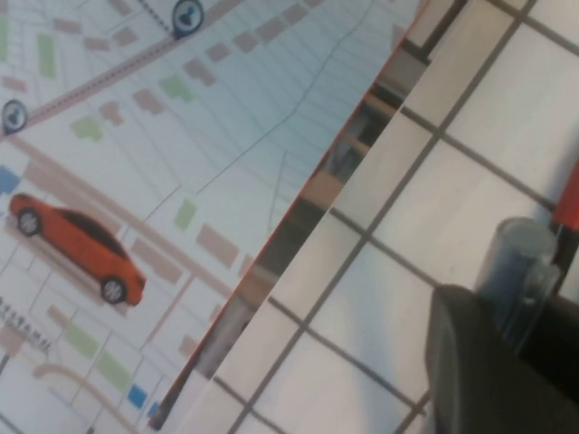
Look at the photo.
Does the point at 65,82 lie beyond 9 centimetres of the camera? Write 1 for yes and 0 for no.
1
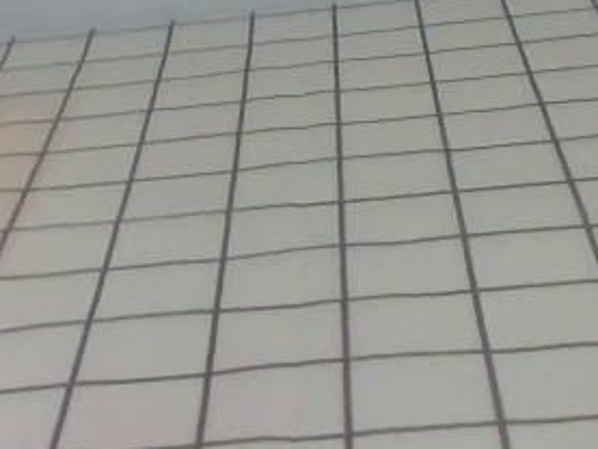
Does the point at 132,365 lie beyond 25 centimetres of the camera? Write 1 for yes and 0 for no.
1
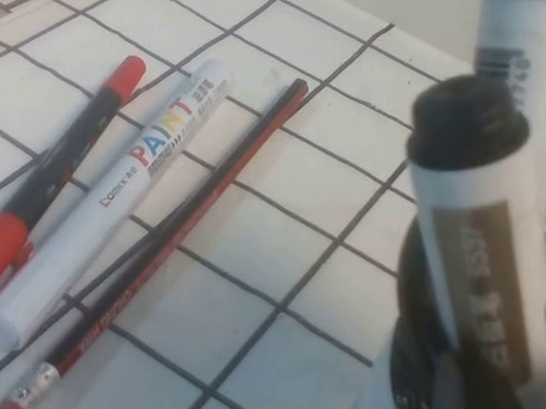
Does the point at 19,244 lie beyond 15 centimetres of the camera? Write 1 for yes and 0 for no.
1
